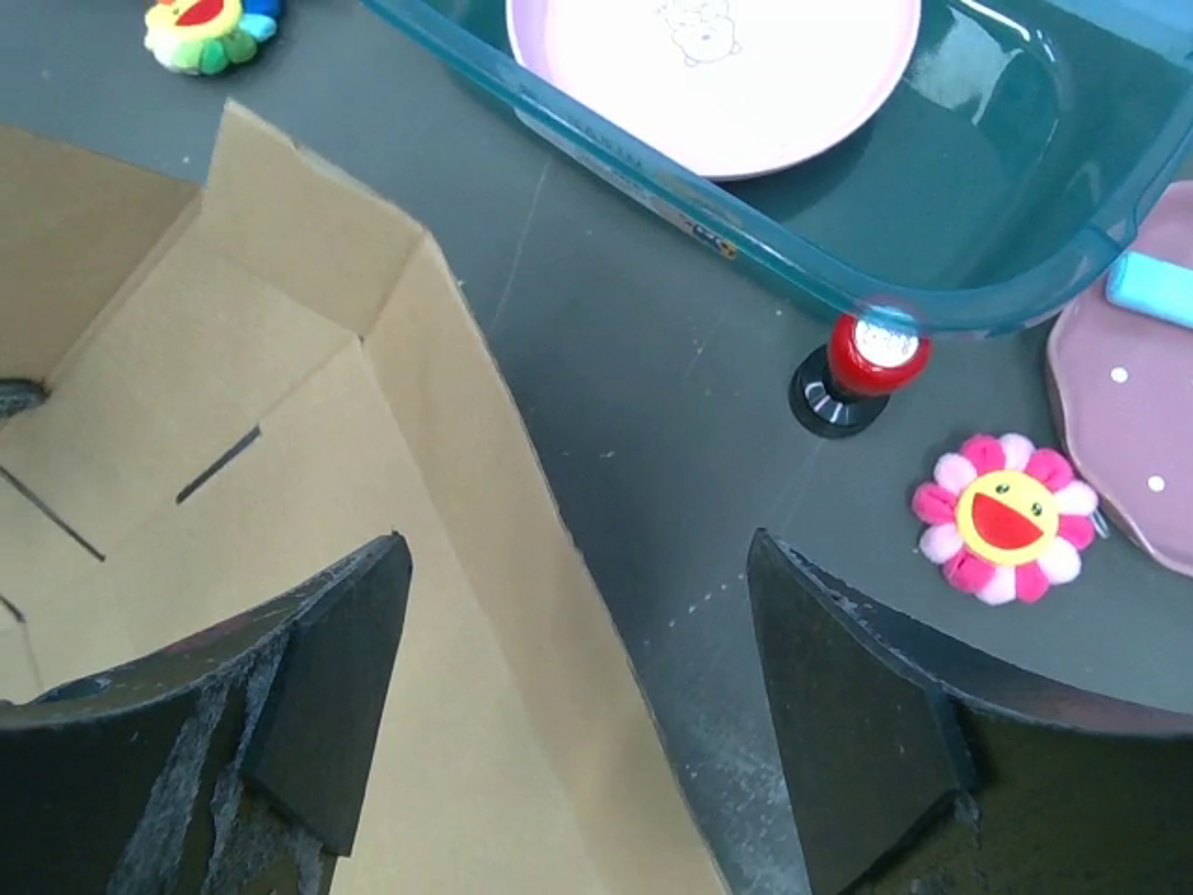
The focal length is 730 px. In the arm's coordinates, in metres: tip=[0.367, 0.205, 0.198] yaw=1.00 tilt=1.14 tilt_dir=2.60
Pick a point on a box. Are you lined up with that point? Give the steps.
Box: pixel (254, 345)
Spot straight below the gripper: (590, 577)
Gap right in the image ≈ -0.116 m
Gap up in the image ≈ 0.081 m
Image right, in the arm's axes = (cos(yaw), sin(yaw)) = (cos(1.00), sin(1.00)) = (0.540, 0.841)
Image up, in the arm's axes = (-sin(yaw), cos(yaw)) = (-0.841, 0.540)
Move = gap right · image right + gap up · image up = -0.116 · (0.540, 0.841) + 0.081 · (-0.841, 0.540) = (-0.131, -0.054) m
New position = tip + move = (0.367, 0.205) + (-0.131, -0.054) = (0.236, 0.151) m
Distance to move = √((-0.131)² + (-0.054)²) = 0.142 m
Lined up (within 0.02 m)? 0.142 ≥ 0.02, so no
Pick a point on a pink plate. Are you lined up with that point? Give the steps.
Pink plate: pixel (739, 88)
Spot straight below the gripper: (590, 577)
Gap right in the image ≈ 0.068 m
Gap up in the image ≈ 0.252 m
Image right, in the arm's axes = (cos(yaw), sin(yaw)) = (cos(1.00), sin(1.00)) = (0.540, 0.841)
Image up, in the arm's axes = (-sin(yaw), cos(yaw)) = (-0.841, 0.540)
Move = gap right · image right + gap up · image up = 0.068 · (0.540, 0.841) + 0.252 · (-0.841, 0.540) = (-0.175, 0.193) m
New position = tip + move = (0.367, 0.205) + (-0.175, 0.193) = (0.192, 0.398) m
Distance to move = √((-0.175)² + 0.193²) = 0.261 m
Lined up (within 0.02 m)? 0.261 ≥ 0.02, so no
